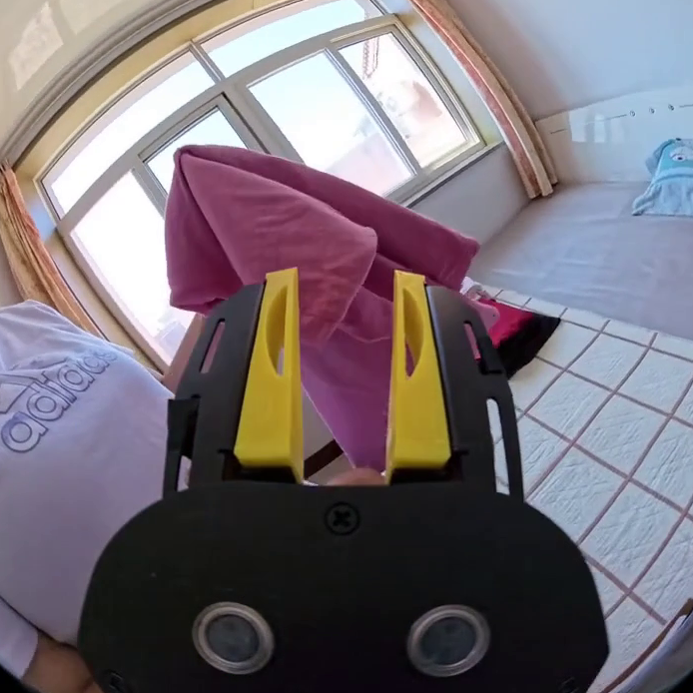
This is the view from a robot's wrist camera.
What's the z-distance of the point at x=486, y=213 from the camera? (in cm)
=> 172.9 centimeters.
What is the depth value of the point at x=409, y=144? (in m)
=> 1.747 meters.
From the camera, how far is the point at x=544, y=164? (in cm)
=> 155.1 centimeters.
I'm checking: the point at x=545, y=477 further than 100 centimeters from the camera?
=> No.
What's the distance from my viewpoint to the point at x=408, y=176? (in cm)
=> 180.2 centimeters.
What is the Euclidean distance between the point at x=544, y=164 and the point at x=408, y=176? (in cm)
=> 112.4 centimeters.
